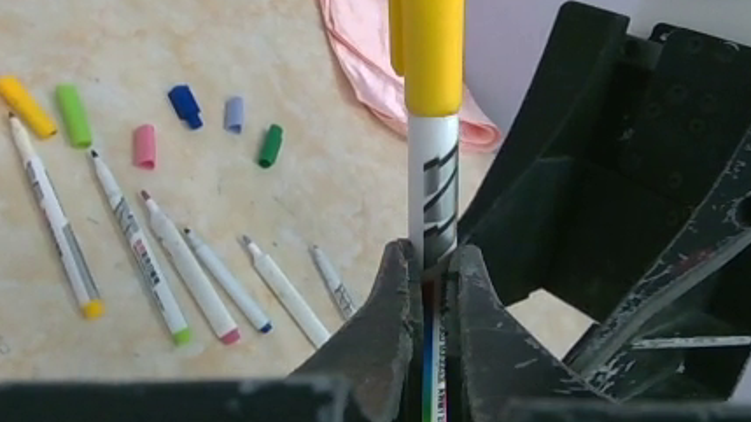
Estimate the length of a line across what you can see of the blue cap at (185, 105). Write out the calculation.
Actual size ≈ 3.5 cm
Edge pixels: (175, 85), (196, 128)
Apparent size = √((196 − 175)² + (128 − 85)²) = 48 px
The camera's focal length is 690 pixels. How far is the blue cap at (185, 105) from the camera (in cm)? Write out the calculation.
Distance from the camera = focal length × actual size / apparent size = 690 × 3.5 / 48 = 50.3 cm
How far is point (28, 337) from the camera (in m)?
0.35
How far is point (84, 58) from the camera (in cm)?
46.3
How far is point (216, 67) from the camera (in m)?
0.56
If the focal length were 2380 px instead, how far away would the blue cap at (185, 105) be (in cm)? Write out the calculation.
Distance from the camera = focal length × actual size / apparent size = 2380 × 3.5 / 48 = 173.5 cm
